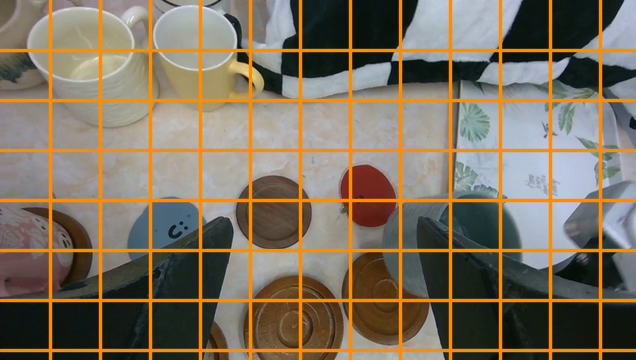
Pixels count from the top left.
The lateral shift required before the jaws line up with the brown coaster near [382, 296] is 0.07 m to the right.
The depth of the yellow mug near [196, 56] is 0.39 m.
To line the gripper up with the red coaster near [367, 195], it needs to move 0.06 m to the right.
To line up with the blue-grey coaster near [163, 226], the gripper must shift left.
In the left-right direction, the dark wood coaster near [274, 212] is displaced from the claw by 0.06 m to the left.
